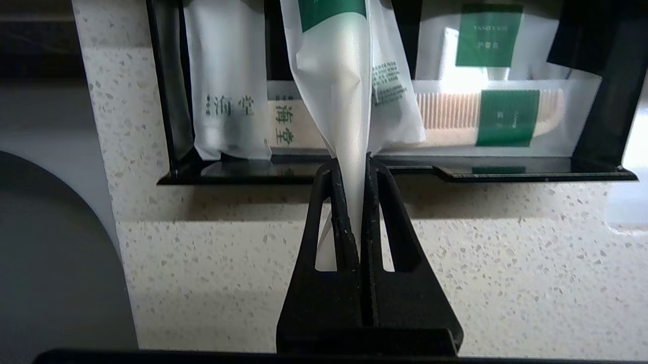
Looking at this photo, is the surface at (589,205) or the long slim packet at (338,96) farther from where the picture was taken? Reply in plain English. The surface at (589,205) is deeper.
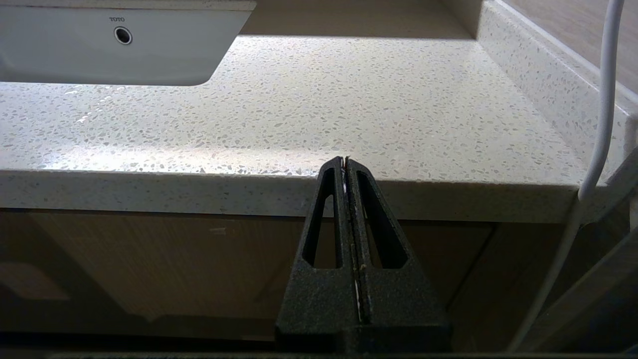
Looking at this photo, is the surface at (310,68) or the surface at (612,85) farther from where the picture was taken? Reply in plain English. The surface at (310,68) is deeper.
